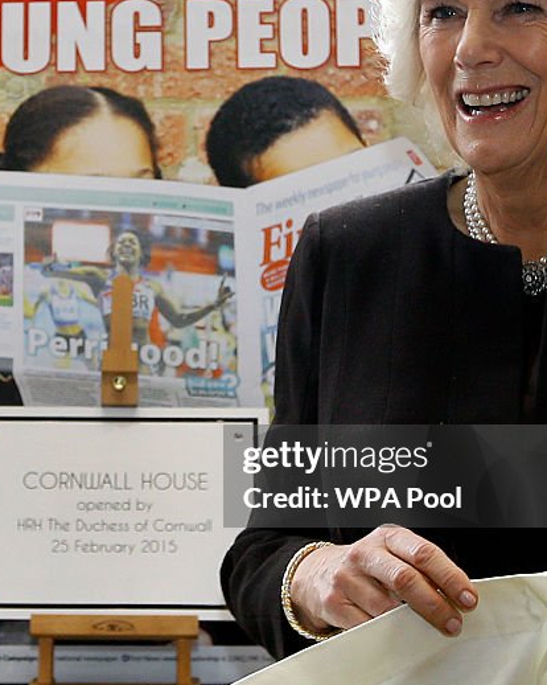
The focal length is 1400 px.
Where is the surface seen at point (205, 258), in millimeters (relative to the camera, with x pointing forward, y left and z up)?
(2448, 119, 147)

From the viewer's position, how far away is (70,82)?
2.48 meters

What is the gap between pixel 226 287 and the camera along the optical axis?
2.44 meters

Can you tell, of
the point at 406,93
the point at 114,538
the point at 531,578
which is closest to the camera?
the point at 531,578

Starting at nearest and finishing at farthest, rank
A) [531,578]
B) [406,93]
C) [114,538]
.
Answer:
[531,578], [406,93], [114,538]

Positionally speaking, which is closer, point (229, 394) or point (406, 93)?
point (406, 93)

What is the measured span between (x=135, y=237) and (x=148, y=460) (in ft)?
1.29

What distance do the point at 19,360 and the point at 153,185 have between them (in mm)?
387

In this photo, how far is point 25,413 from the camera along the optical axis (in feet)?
7.77

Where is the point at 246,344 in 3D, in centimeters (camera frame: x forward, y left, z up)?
(244, 5, 0)

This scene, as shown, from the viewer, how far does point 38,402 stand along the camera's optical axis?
7.97 feet

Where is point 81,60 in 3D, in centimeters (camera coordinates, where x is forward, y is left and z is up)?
(248, 34, 51)

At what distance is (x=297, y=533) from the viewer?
1475 millimetres

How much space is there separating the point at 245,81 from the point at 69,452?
72 centimetres

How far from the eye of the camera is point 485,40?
1.39m

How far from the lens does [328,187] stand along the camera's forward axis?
2457mm

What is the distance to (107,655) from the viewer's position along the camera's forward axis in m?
2.43

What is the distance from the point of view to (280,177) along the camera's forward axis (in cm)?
246

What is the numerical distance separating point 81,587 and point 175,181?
71cm

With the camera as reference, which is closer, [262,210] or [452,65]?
[452,65]

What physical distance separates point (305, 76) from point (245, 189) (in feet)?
0.76

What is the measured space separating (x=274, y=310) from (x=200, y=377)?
0.17 metres

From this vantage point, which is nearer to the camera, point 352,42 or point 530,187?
point 530,187
